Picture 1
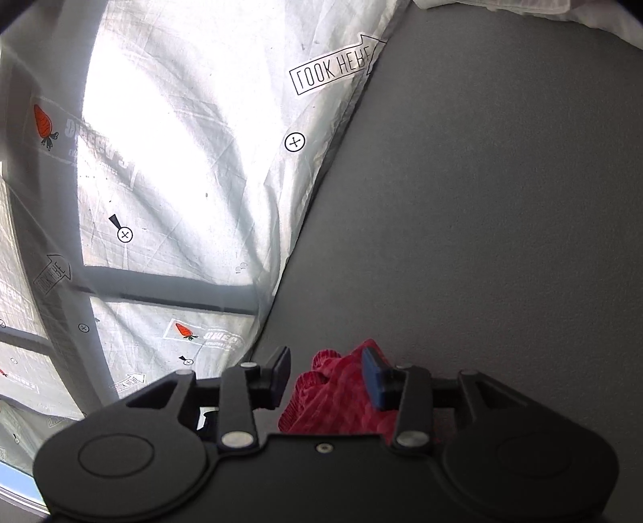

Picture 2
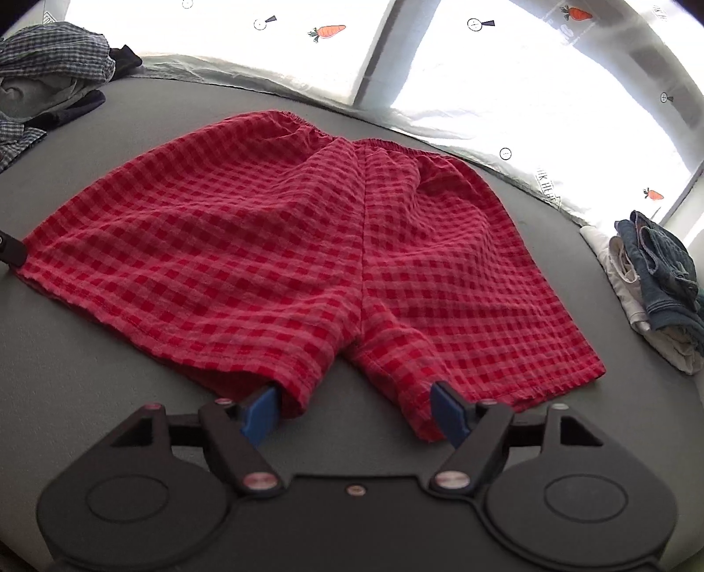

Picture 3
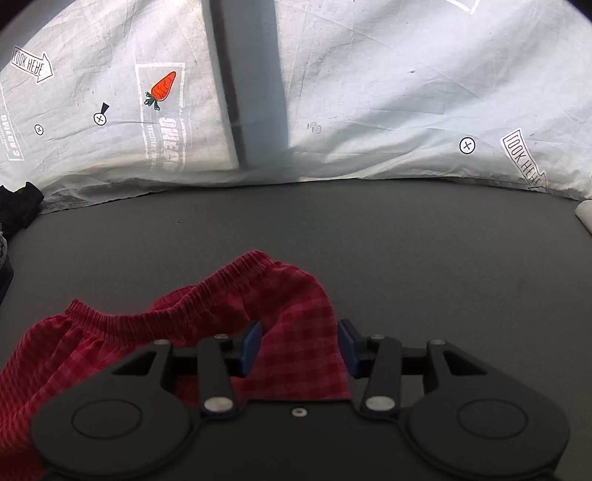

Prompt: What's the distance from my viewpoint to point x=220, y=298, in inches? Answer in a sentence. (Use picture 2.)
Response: From the lens, point x=220, y=298 is about 7.8 in away.

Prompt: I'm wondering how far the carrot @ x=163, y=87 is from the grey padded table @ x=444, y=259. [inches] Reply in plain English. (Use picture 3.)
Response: Straight-line distance, the grey padded table @ x=444, y=259 to the carrot @ x=163, y=87: 16.2 in.

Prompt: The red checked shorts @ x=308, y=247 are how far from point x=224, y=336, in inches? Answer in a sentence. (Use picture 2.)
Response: Going straight from point x=224, y=336 to the red checked shorts @ x=308, y=247 covers 4.2 in.

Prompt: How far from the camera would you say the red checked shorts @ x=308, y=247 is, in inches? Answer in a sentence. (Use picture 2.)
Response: In camera coordinates, the red checked shorts @ x=308, y=247 have a depth of 9.9 in.

